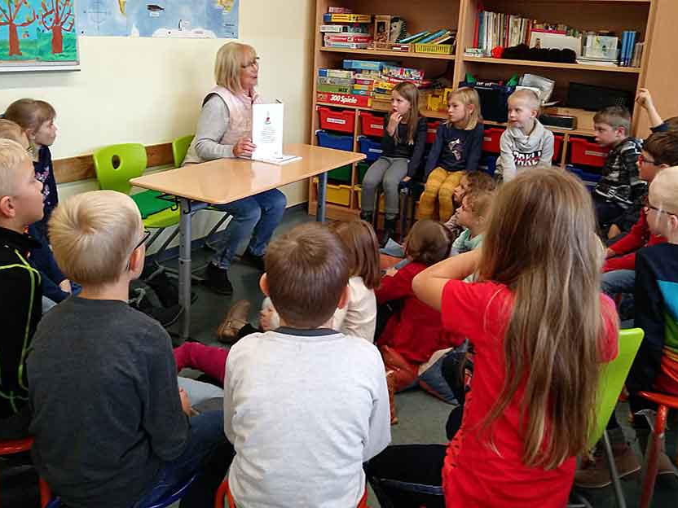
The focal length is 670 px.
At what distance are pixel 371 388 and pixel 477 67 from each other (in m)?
3.97

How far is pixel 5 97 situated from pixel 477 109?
2800 mm

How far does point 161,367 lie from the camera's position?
137 centimetres

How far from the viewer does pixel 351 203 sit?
5.16m

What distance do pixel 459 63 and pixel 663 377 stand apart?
3.11 meters

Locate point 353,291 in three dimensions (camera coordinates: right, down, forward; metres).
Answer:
(0.05, 0.13, 2.28)

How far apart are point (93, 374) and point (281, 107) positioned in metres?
2.47

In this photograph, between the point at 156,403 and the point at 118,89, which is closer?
the point at 156,403

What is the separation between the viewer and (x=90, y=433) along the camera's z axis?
1.33 meters

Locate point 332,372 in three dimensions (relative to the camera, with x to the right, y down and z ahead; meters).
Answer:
(-0.01, 0.22, 1.23)

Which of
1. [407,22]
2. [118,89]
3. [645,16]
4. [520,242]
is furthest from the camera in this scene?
[407,22]

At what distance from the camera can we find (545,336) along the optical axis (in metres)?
1.30

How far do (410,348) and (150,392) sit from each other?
1.51 metres

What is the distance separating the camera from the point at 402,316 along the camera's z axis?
271 cm

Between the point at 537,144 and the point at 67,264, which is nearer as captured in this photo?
the point at 67,264

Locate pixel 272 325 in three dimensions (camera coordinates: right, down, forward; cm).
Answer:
(-21, 23, 212)

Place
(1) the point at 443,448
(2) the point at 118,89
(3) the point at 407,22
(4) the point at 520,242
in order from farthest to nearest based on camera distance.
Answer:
(3) the point at 407,22 > (2) the point at 118,89 > (1) the point at 443,448 > (4) the point at 520,242

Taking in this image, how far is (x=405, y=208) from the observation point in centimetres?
461

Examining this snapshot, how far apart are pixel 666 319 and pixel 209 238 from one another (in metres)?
3.00

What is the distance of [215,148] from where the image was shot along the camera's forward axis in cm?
364

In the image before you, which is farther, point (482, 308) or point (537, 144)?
point (537, 144)

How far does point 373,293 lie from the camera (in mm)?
2355

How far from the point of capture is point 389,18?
5.02m
